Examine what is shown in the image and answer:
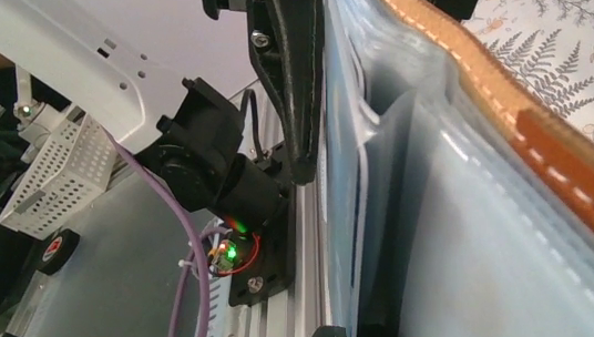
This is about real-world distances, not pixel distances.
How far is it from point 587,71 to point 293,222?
0.921 feet

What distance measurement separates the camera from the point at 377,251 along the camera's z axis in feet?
0.261

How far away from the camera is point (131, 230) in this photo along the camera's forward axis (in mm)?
698

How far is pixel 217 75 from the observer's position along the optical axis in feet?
2.448

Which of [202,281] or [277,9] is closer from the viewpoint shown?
[277,9]

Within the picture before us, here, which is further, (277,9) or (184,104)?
(184,104)

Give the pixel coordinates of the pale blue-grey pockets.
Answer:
(497, 277)

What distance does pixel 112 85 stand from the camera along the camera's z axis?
0.364 m

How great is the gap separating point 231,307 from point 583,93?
1.132ft

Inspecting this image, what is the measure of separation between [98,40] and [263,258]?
0.729ft

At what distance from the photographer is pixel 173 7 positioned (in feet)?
2.215

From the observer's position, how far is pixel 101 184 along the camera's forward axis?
88.6 centimetres

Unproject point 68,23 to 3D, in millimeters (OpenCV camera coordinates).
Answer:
(-158, -101, 351)

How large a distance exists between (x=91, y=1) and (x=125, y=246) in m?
0.332

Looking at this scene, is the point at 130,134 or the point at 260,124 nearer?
the point at 130,134

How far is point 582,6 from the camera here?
1.260 feet

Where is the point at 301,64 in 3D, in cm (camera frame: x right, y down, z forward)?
(0.2, -2.6, 12.1)

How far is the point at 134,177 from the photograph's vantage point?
0.825 meters
